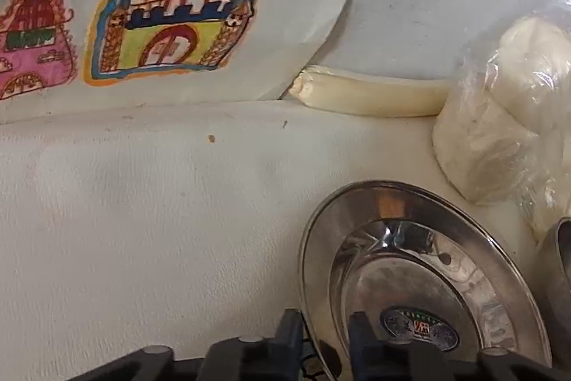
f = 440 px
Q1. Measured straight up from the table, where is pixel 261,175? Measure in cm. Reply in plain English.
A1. Measured up from the table, pixel 261,175 is at 0.0 cm.

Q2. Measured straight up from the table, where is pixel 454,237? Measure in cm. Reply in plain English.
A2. Pixel 454,237 is 2.4 cm above the table.

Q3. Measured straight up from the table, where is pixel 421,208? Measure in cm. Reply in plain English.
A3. Relative to the table, the height of pixel 421,208 is 2.4 cm.

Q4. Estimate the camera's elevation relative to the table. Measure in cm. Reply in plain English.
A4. The lens's height over the table is 15.6 cm.

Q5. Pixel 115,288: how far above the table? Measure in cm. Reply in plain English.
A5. Measured up from the table, pixel 115,288 is at 0.0 cm.

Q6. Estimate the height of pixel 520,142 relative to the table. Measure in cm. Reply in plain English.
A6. Relative to the table, the height of pixel 520,142 is 6.0 cm.

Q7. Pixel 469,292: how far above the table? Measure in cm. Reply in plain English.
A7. Relative to the table, the height of pixel 469,292 is 1.6 cm.

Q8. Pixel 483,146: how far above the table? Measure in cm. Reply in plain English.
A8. Pixel 483,146 is 4.2 cm above the table.

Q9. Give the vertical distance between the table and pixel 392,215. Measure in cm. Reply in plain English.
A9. Measured up from the table, pixel 392,215 is at 1.8 cm.

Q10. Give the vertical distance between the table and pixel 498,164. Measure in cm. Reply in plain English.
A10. Measured up from the table, pixel 498,164 is at 3.9 cm.

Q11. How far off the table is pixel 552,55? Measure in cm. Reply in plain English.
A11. Relative to the table, the height of pixel 552,55 is 12.0 cm.

